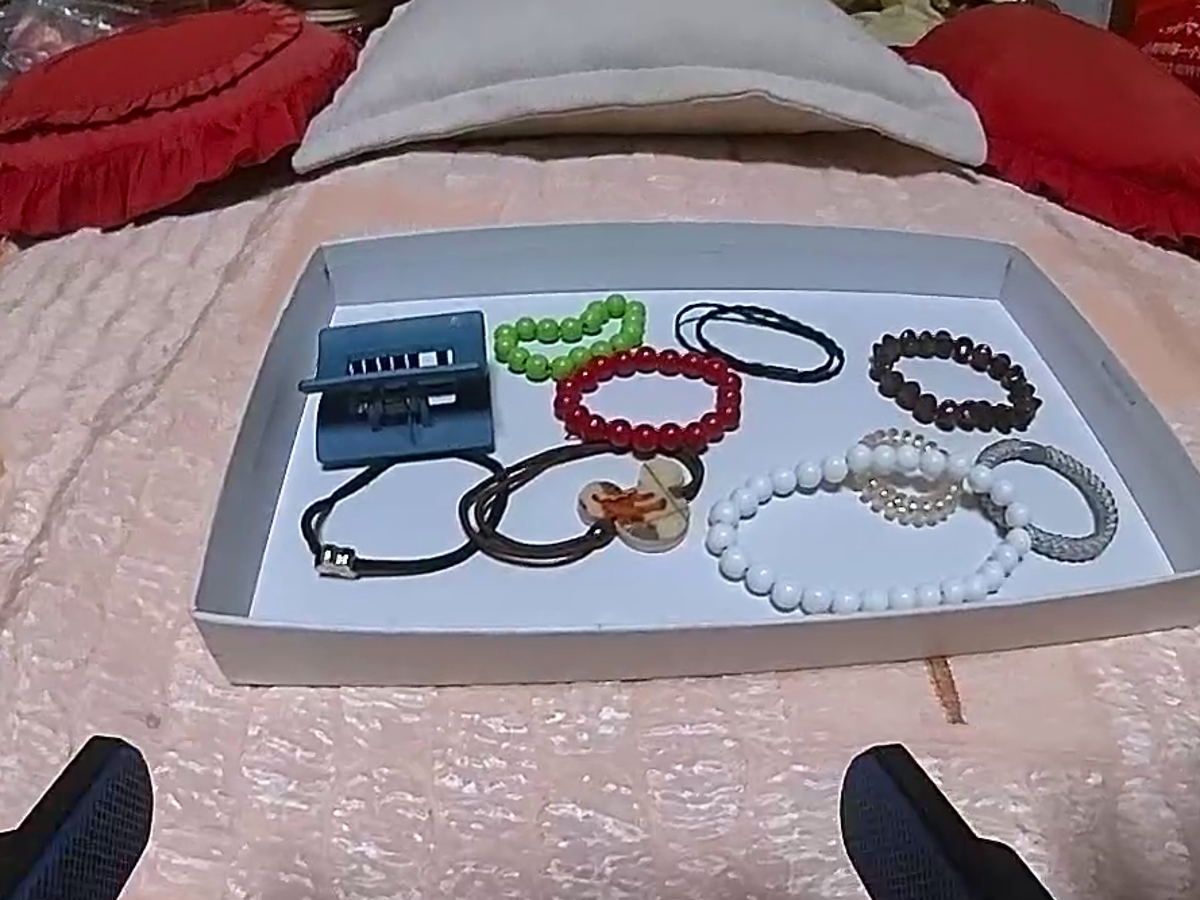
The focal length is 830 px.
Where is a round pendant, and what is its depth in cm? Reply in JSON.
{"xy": [636, 510], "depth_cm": 25.9}
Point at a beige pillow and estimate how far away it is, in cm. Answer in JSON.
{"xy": [629, 51], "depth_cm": 43.0}
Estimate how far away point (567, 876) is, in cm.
19.0
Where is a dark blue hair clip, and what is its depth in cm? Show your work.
Pixel: (402, 409)
Opposite edges: (319, 399), (491, 381)
Span in pixels = sqrt((491 - 319)**2 + (399 - 381)**2) = 173 px
Physical span ~ 6.2 cm
Depth = focal length * physical span / span in pixels = 830 * 6.2 / 173 = 29.7 cm
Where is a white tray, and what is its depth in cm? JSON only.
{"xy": [710, 638], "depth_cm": 21.0}
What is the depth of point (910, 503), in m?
0.259
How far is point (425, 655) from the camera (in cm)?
21.8
